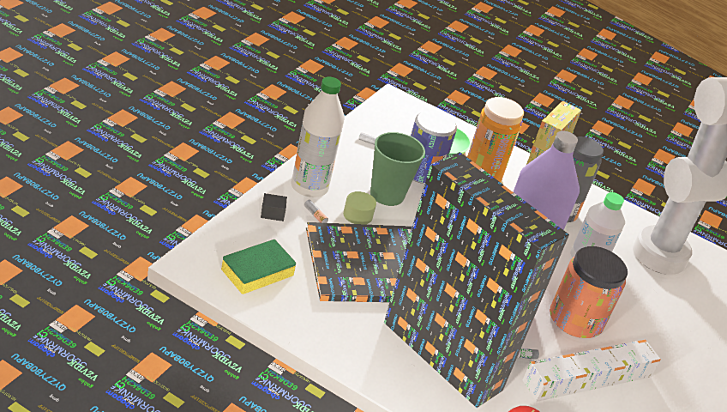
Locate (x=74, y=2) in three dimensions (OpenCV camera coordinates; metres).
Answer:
(-0.974, -0.686, 3.431)

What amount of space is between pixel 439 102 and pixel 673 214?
178.2 cm

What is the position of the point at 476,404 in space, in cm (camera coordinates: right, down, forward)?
(15.5, 27.2, 139.8)

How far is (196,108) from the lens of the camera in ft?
10.147

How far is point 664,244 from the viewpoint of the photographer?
1700 millimetres

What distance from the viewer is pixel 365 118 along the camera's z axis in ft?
6.239

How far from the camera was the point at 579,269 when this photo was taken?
1494 millimetres

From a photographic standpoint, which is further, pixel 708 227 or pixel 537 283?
pixel 708 227

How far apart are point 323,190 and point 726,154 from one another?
0.644 meters

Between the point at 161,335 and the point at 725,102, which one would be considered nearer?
the point at 725,102

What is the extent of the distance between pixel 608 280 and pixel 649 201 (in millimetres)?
1794

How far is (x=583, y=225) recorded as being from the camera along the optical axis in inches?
65.64

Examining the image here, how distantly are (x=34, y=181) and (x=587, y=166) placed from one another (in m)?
1.593

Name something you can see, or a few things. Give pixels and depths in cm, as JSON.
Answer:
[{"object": "jar", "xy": [495, 136], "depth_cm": 173.9}, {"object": "battery", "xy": [315, 211], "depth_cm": 164.1}]

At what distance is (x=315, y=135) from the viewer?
1.612 m

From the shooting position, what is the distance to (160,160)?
2865 millimetres

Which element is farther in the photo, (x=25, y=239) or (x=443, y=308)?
(x=25, y=239)

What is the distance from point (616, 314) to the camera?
1.611m
